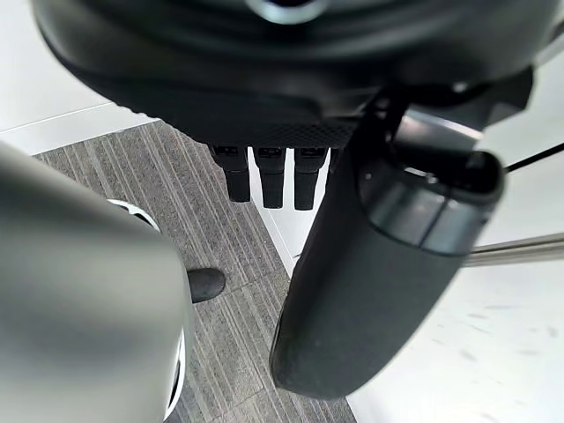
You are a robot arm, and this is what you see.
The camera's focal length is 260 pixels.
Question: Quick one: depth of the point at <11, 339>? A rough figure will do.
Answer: 6 centimeters

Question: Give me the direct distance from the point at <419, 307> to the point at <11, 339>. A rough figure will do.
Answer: 10 centimeters

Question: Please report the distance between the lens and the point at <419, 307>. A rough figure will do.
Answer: 5 centimeters

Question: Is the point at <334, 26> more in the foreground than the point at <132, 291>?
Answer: yes

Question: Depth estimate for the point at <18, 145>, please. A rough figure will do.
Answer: 49 centimeters

